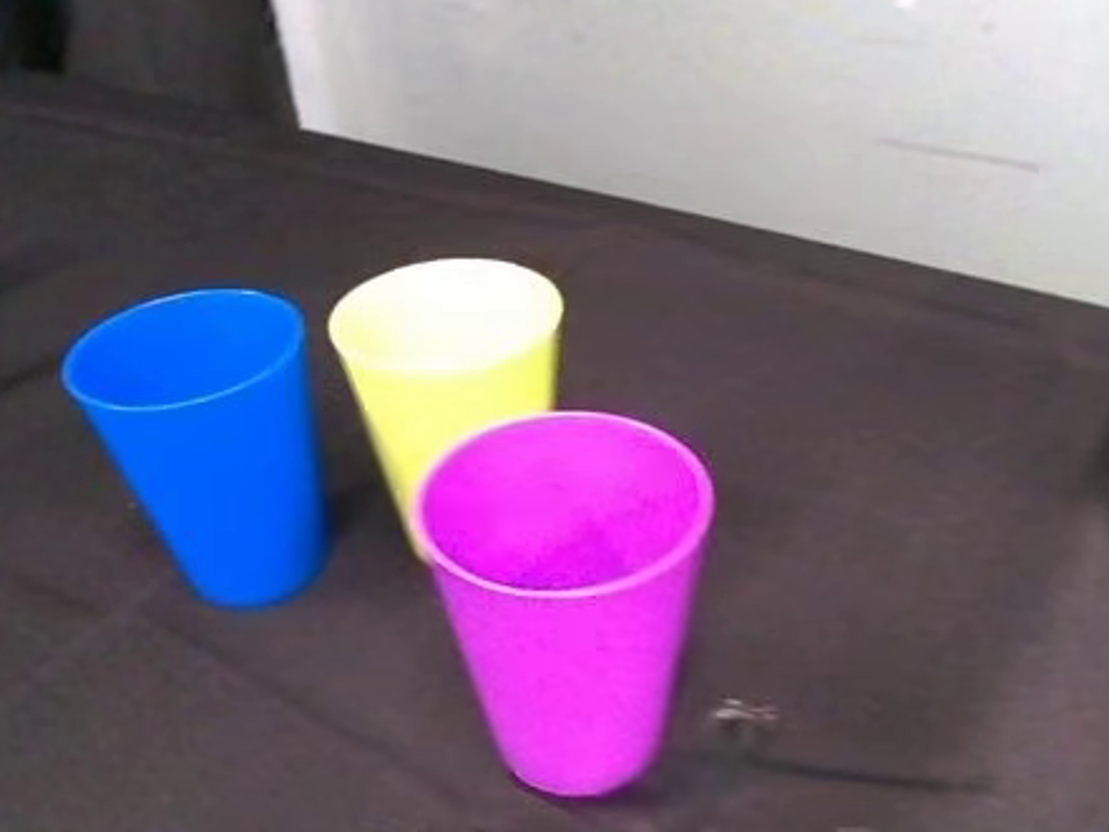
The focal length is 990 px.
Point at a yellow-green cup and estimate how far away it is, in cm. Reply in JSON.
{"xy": [446, 343], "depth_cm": 31.1}
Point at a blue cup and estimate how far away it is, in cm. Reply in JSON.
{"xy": [172, 416], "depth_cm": 24.8}
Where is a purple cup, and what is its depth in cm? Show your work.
Location: (564, 524)
Edge pixels: (507, 762), (586, 412)
Size in the image = sqrt((586 - 507)^2 + (762 - 412)^2) = 359 px
Actual size ≈ 8.9 cm
Distance from the camera = focal length * actual size / size in the image = 990 * 8.9 / 359 = 24.5 cm
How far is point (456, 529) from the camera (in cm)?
23.2
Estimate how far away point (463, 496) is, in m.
0.234
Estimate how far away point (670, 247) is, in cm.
47.9
